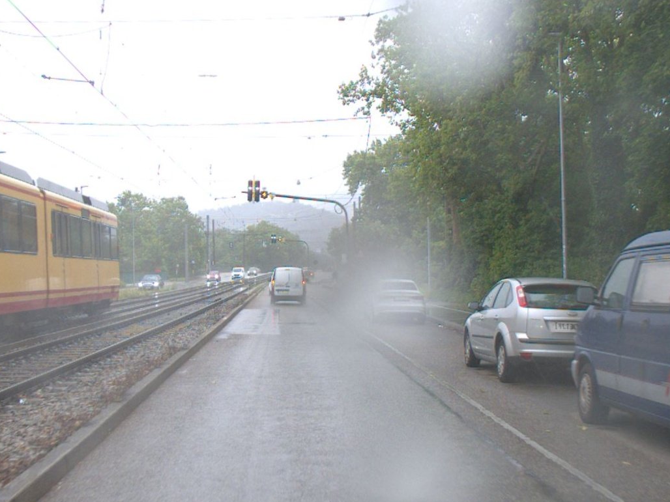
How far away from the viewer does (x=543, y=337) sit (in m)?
15.0

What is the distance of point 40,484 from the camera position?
23.1 feet

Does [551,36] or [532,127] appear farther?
[532,127]

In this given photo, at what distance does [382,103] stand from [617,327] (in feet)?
162

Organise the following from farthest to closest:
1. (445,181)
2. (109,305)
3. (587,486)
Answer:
(445,181) > (109,305) > (587,486)

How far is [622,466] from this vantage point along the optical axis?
872 cm

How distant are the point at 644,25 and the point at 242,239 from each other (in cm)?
3742

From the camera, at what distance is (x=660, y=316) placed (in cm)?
952

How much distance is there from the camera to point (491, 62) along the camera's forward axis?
39779 millimetres

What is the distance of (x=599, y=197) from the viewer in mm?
31142

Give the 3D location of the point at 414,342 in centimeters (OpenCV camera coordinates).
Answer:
(181, 199, 2386)

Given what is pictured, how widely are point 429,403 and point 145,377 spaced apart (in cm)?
385

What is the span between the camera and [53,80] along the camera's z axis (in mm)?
23744

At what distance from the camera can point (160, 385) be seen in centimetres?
1397

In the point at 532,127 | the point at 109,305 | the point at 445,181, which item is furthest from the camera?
the point at 445,181

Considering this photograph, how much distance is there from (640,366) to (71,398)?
6.44 m

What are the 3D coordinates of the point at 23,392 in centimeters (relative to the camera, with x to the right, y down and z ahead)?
(-388, 167, 1298)

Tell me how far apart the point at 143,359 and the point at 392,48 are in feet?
104

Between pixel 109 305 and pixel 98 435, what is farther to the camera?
pixel 109 305

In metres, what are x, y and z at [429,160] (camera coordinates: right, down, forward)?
(4.76, -4.32, 53.16)

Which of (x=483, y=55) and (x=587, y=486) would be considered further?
(x=483, y=55)

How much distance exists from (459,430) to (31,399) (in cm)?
524

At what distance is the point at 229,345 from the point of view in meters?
22.0
